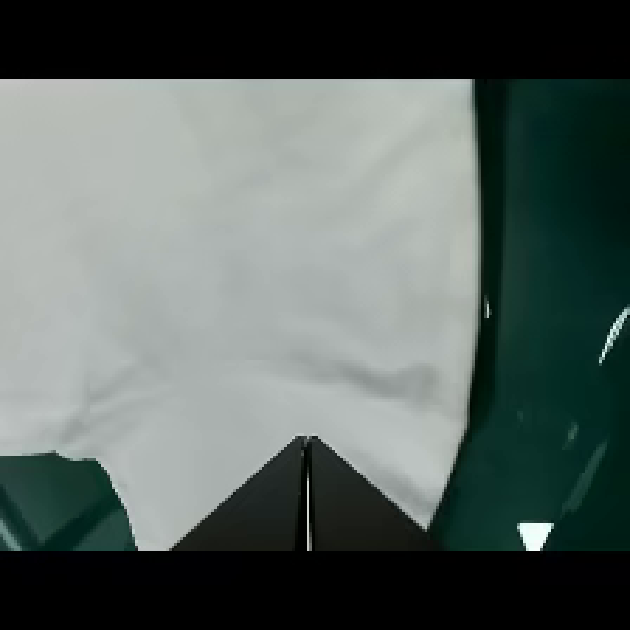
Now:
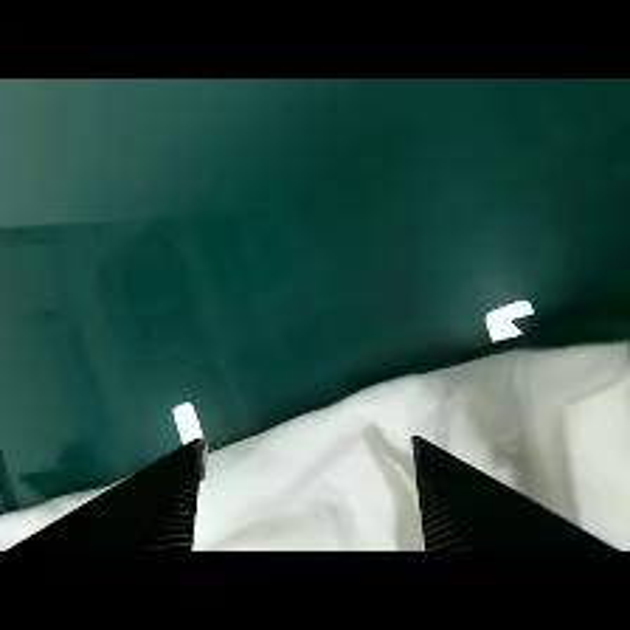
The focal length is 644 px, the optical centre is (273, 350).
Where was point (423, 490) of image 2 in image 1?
on the gripper
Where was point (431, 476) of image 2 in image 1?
on the gripper
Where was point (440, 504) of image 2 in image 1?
on the gripper
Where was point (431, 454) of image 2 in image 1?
on the gripper
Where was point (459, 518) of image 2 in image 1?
on the gripper
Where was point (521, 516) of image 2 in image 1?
on the gripper
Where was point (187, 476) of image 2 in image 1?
on the gripper
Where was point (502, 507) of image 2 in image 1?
on the gripper
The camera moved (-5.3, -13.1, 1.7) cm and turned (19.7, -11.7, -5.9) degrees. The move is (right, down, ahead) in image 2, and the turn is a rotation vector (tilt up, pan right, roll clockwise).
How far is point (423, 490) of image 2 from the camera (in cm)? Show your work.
Match in image 1: it moves with the camera, so can't triangulate
Depth by eye ≈ 15.2 cm
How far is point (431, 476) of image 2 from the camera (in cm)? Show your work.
Match in image 1: it moves with the camera, so can't triangulate
Depth by eye ≈ 14.4 cm
